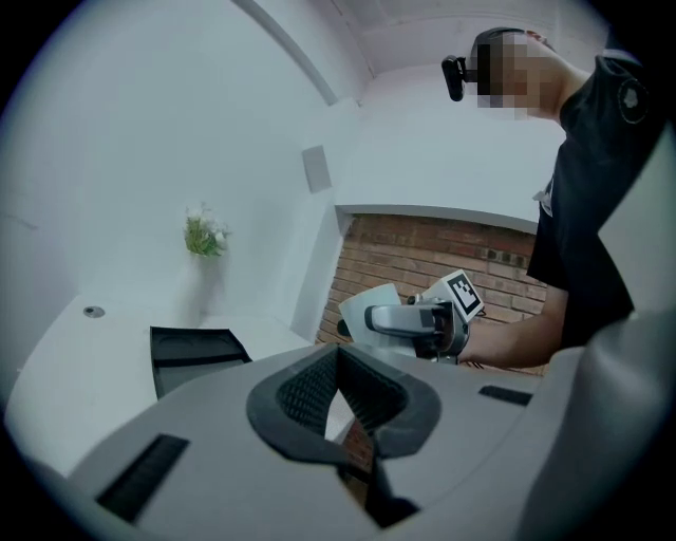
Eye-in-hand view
<question>Measure how much further back the surface at (x=433, y=223) is relative to the cup at (x=362, y=300). No need to be exact. Tell me briefly.</question>
<answer>by 19 inches</answer>
<question>How far back from the surface at (x=222, y=349) is the surface at (x=233, y=209) along the optical axis? No need to be exact. Tell me briefly.</question>
<answer>Something like 8 inches.</answer>
<question>Can you tell me whether the surface at (x=263, y=191) or the surface at (x=386, y=236) is closer to the camera? Answer in a sentence.</question>
<answer>It looks like the surface at (x=263, y=191) is nearer.</answer>
<question>The surface at (x=375, y=272) is further than the surface at (x=433, y=206) by how much? No need to be exact. Answer in a sentence.</question>
<answer>Depth difference is 9 inches.</answer>
<question>I want to know how far the cup at (x=362, y=300) is from the surface at (x=375, y=272). No need to be exact. Tell me briefly.</question>
<answer>Straight line: 24 inches.</answer>
